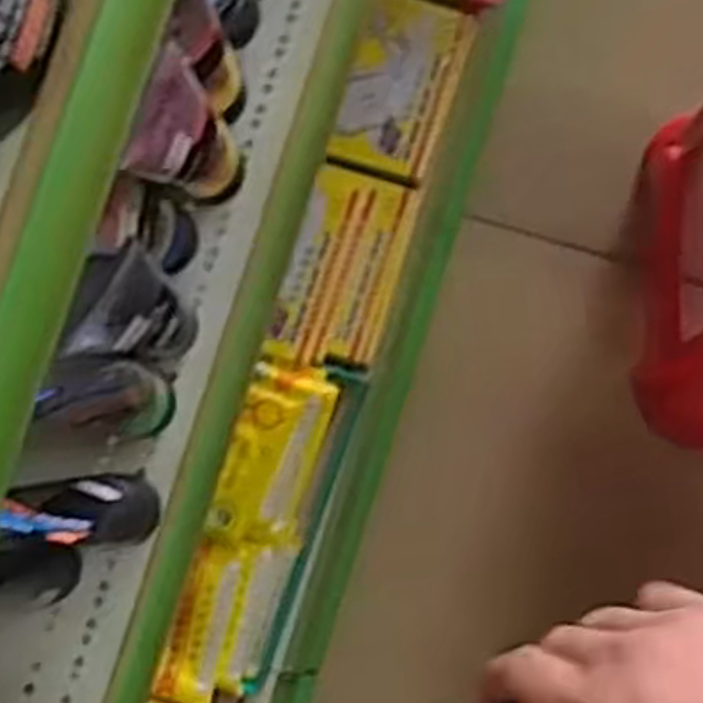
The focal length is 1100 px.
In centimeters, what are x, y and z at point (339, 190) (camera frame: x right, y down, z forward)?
(-0.9, -14.9, 103.1)

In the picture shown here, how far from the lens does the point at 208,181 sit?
692mm

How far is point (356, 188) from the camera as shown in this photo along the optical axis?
1.030 m

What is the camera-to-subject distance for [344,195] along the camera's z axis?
40.53 inches

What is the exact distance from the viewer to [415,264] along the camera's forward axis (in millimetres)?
1069

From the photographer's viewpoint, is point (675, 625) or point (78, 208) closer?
point (675, 625)

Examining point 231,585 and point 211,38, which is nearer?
point 211,38

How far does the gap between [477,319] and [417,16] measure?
12.34 inches

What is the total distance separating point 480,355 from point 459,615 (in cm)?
27.6

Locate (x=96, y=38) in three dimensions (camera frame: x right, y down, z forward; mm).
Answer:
(-93, -116, 423)

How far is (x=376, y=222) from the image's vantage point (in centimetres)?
103.7

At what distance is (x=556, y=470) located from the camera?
1.155 meters

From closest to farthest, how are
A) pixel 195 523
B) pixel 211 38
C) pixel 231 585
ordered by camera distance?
pixel 211 38, pixel 195 523, pixel 231 585

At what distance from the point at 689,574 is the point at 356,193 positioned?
1.709 ft

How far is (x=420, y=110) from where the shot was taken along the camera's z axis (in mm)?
1044

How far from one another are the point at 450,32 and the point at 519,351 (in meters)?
0.335

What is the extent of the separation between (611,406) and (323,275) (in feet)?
1.143

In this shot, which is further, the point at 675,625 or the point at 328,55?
the point at 328,55

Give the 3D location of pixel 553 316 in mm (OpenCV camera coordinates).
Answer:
(215, -37, 1152)

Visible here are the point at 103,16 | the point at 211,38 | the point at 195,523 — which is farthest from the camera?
the point at 195,523

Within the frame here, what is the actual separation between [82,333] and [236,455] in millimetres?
374

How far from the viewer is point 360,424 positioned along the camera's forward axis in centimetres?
105.8

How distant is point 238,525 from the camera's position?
0.984 m
